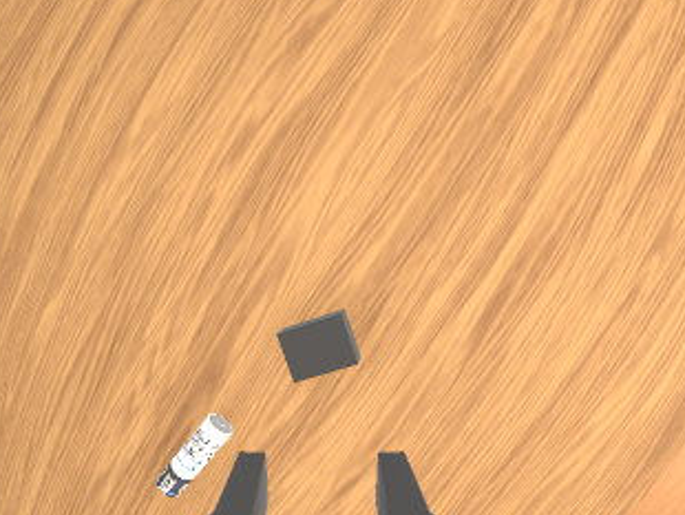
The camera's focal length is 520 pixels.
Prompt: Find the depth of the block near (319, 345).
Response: Measured from the camera, the block near (319, 345) is 27.8cm away.

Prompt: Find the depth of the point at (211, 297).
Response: Measured from the camera, the point at (211, 297) is 30.2cm away.

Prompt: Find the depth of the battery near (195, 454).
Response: Measured from the camera, the battery near (195, 454) is 29.1cm away.

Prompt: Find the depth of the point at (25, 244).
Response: Measured from the camera, the point at (25, 244) is 31.4cm away.

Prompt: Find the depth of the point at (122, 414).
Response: Measured from the camera, the point at (122, 414) is 31.4cm away.

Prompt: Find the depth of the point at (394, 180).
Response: Measured from the camera, the point at (394, 180) is 28.8cm away.

